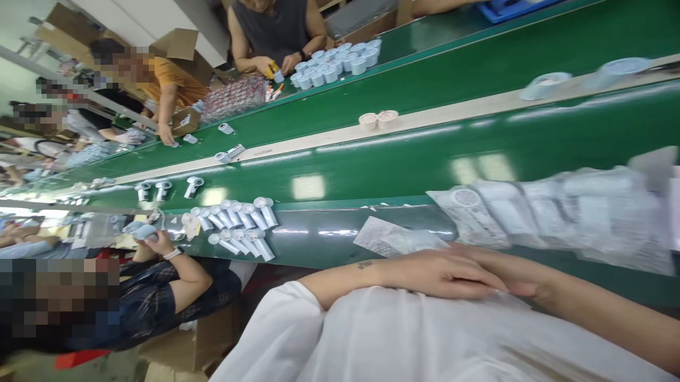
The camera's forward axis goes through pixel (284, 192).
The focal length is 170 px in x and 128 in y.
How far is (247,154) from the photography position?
84.1 centimetres

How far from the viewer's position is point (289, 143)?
76.3 cm

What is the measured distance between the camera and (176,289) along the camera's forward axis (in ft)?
2.059

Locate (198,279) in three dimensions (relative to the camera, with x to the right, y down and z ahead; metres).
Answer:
(-0.359, 0.477, 0.694)

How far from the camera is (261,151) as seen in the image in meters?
0.809

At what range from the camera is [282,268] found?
1429 millimetres

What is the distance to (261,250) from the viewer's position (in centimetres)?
60.9

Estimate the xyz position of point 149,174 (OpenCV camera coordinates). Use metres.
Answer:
(-0.942, -0.168, 1.161)

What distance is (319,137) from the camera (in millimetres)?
713

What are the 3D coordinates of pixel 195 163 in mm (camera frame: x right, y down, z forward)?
(-512, -212, 948)

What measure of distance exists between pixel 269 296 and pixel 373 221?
40.5cm

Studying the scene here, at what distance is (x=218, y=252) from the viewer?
0.851m

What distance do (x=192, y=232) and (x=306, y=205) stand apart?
2.028 ft

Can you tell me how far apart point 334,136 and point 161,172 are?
3.682 ft

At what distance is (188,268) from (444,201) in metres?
0.946

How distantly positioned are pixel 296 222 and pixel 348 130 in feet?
1.685

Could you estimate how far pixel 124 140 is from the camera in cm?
134.3
